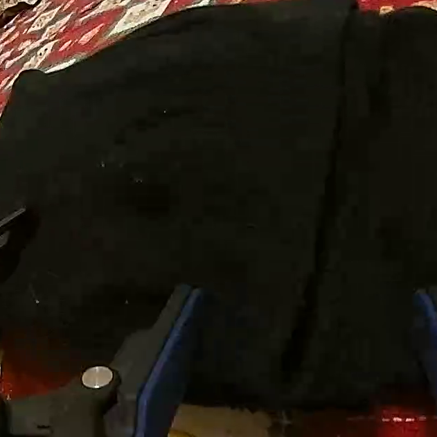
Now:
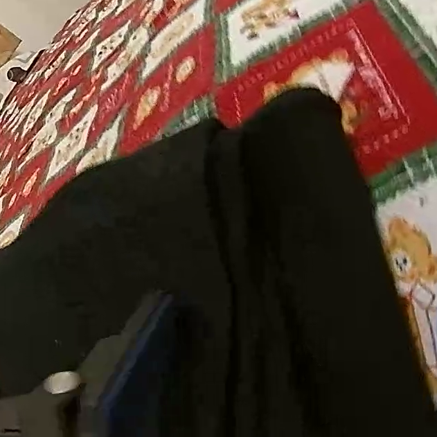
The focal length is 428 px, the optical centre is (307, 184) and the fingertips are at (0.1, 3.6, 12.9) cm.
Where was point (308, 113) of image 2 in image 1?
out of view
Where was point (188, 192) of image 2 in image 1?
[314, 43]
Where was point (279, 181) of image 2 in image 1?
[395, 72]
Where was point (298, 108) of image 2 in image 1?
[429, 24]
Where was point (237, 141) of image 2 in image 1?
[379, 21]
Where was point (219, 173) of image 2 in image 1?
[348, 45]
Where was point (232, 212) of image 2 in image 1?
[349, 77]
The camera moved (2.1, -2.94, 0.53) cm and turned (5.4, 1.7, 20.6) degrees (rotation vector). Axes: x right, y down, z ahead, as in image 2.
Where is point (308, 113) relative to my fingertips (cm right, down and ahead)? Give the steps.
In image 1: out of view, so can't triangulate
Depth ≈ 14.6 cm
Right of the camera = (x − centre x) × depth / focal length = (308 − 307) × 14.6 / 428 = 0.0 cm
Down from the camera = (y − centre y) × depth / focal length = (113 − 184) × 14.6 / 428 = -2.4 cm
Offset = (right, down, depth) − fingertips = (0.0, -2.4, 14.6) − (0.1, 3.6, 12.9) = (-0.1, -6.0, 1.7) cm
Between the fingers? no
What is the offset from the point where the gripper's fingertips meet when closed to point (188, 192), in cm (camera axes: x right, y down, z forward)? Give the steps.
In image 1: (314, 43)
Lens distortion: small
With the camera's turn undone = (314, 43) rotated by (-5.4, -1.7, -20.6) degrees = (260, 94)
Shift in y = 94 − 192 = -98 px
Pixels from centre = 94 − 184 = -90 px
Depth = (focal length × move down − pixels from centre × move ahead) / shift = (428 × (-2.94) − (-90) × 0.53) / (-98) = (-1258.32 − (-47.7)) / (-98) = -1210.62 / (-98) = 12.4 cm
Right of the camera = (x − centre x) × depth / focal length = (188 − 307) × 12.4 / 428 = -3.4 cm
Down from the camera = (y − centre y) × depth / focal length = (192 − 184) × 12.4 / 428 = 0.2 cm
Offset = (right, down, depth) − fingertips = (-3.4, 0.2, 12.4) − (0.1, 3.6, 12.9) = (-3.5, -3.4, -0.5) cm
Between the fingers? no
